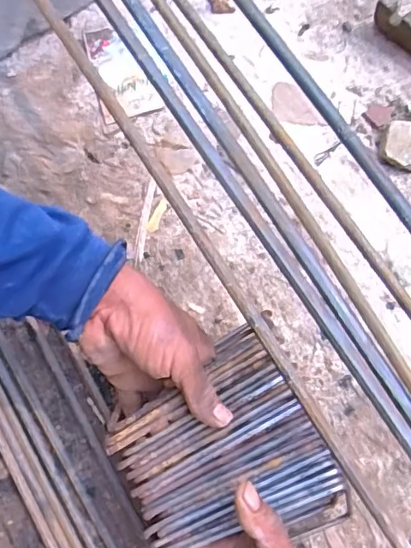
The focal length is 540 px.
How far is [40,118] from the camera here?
1.857 feet

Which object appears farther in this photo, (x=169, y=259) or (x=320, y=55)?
(x=320, y=55)

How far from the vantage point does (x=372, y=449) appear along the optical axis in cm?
46.3

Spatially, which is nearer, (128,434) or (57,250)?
(57,250)

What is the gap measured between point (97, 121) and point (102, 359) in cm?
28.8

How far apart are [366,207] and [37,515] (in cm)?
40.3

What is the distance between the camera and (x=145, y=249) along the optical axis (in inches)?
20.40

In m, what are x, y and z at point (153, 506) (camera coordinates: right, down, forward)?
(-0.036, 0.163, 0.370)

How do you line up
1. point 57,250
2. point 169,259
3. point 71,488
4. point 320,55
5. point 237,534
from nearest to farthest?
point 57,250
point 237,534
point 71,488
point 169,259
point 320,55

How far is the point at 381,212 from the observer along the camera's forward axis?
1.688 ft

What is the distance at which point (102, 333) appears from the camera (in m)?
0.353

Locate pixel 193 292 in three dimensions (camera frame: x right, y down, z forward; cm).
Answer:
(-1.1, 1.7, 50.3)

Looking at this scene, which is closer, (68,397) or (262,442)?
(262,442)

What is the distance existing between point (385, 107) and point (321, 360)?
265 millimetres

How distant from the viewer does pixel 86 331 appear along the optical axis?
1.145 ft

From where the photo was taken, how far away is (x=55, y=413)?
47.5cm

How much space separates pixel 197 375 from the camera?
35.5 cm

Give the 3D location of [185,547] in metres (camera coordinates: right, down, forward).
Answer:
(-0.014, 0.189, 0.363)

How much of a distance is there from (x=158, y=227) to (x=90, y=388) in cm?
16.6

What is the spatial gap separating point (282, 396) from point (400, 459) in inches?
5.95

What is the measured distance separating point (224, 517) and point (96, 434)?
15.2 centimetres

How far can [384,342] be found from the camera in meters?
0.304

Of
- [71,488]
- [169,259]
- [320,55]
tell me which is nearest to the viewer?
[71,488]
